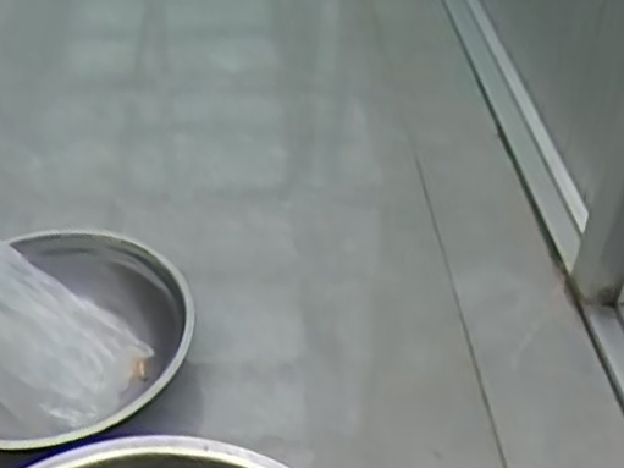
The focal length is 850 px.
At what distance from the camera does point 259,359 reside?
879mm

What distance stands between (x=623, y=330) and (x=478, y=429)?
202mm

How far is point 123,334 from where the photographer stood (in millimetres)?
805

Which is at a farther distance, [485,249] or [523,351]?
[485,249]

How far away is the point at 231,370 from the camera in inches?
34.53

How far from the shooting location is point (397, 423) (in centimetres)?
75.7

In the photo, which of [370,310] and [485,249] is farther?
[485,249]

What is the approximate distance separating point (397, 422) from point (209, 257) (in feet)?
1.194

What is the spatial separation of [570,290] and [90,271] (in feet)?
1.654

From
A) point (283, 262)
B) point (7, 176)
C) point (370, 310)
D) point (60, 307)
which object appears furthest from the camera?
point (7, 176)

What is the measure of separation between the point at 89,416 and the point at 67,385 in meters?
0.032

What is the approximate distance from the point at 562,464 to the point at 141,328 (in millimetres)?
399

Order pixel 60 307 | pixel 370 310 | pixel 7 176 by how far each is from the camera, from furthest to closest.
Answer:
pixel 7 176 → pixel 370 310 → pixel 60 307

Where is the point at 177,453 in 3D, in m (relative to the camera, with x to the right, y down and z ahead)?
(-0.099, 0.162, 0.628)

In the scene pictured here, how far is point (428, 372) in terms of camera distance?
0.823 metres

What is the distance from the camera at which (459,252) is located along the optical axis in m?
0.974

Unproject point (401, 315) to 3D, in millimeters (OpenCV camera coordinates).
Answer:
(89, 82, 860)

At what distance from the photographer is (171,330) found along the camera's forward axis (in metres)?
0.799

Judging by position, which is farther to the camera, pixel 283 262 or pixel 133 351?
pixel 283 262

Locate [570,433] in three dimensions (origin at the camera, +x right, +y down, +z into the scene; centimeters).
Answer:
(23.0, 17.7, 77.4)

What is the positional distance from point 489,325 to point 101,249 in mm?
410

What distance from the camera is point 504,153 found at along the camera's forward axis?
116.8cm

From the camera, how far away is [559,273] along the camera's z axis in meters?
0.951
